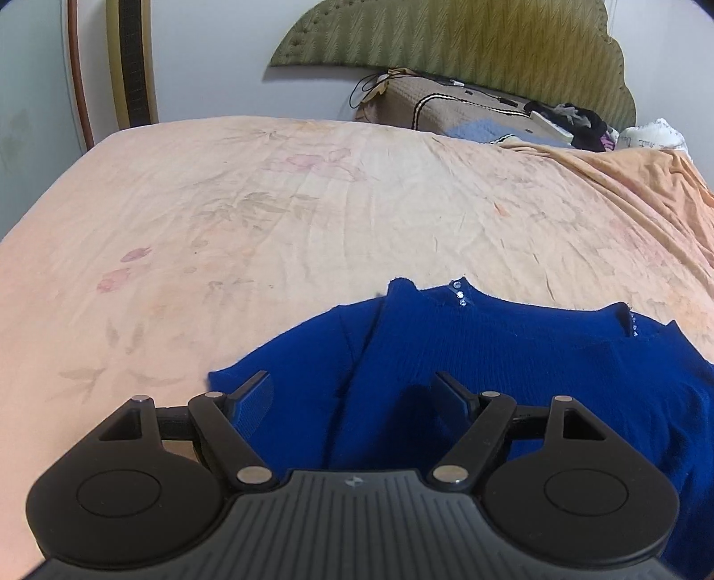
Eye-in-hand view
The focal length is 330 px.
Question: What's the as-the-crow-flies distance from the bed at (x=267, y=200) to the spot at (x=171, y=73)? No need to be exact. Don't use digits.
Answer: One hundred one centimetres.

Question: What's the range from the camera to the small round emblem at (x=352, y=481)? No need to be exact. Don't use digits.
Answer: Six centimetres.

Question: How far back from the lens is the green padded headboard at (x=469, y=40)? No need to be exact. Don't use digits.
Answer: Ninety-three centimetres.

Question: Is the bed at (x=267, y=200) less than 19 centimetres out from the lens?
Answer: No.

